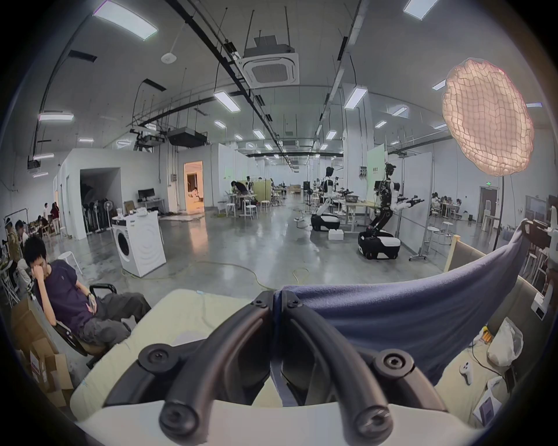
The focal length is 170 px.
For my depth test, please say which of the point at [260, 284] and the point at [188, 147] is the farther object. the point at [188, 147]
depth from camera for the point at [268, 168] 22.7 feet
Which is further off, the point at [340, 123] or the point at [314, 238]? the point at [340, 123]
